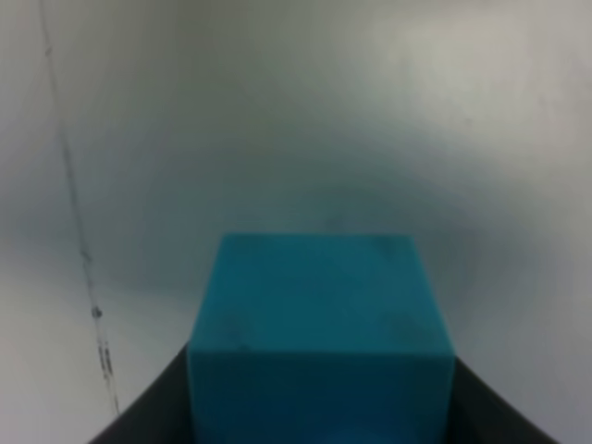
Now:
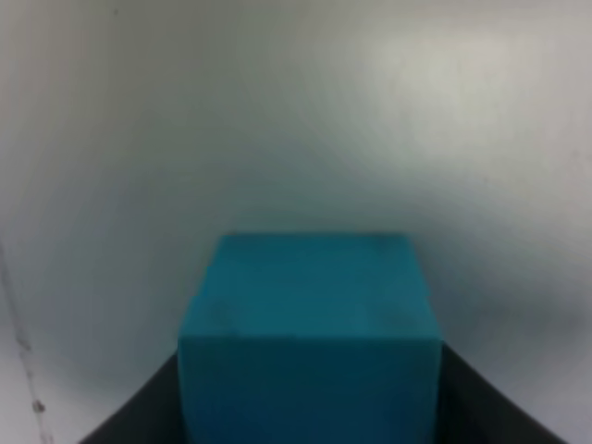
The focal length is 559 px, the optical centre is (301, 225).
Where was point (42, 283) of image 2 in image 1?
[106, 204]
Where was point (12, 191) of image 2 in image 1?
[87, 125]
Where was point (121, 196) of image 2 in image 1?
[175, 132]
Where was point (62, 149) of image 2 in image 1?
[130, 90]
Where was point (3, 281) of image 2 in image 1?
[74, 201]
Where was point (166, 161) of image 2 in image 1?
[213, 103]
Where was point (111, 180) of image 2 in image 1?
[167, 118]
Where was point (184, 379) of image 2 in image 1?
on the gripper
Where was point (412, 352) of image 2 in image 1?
moved
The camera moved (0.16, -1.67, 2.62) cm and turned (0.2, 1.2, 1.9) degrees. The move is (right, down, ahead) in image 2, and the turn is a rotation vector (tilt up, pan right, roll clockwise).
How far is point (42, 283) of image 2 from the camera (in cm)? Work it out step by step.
In image 1: (106, 204)
Lens distortion: small
Corrected for the turn = (106, 204) rotated by (-0.2, -1.2, -1.9) degrees = (92, 213)
Disparity in y = 213 - 283 = -70 px
Pixels from centre = 213 - 225 = -12 px
Depth = (focal length * move down - pixels from centre * move ahead) / disparity = (559 * (-1.67) - (-12) * 2.62) / (-70) = (-933.53 - (-31.44)) / (-70) = -902.09 / (-70) = 12.9 cm
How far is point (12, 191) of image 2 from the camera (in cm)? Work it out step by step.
In image 1: (87, 125)
Lens distortion: small
Corrected for the turn = (87, 125) rotated by (-0.2, -1.2, -1.9) degrees = (70, 134)
Disparity in x = 70 - 12 = 58 px
Pixels from centre = 70 - 301 = -231 px
Depth = (focal length * move right - pixels from centre * move ahead) / disparity = (559 * 0.16 - (-231) * 2.62) / 58 = (89.44 - (-605.22)) / 58 = 694.66 / 58 = 12.0 cm
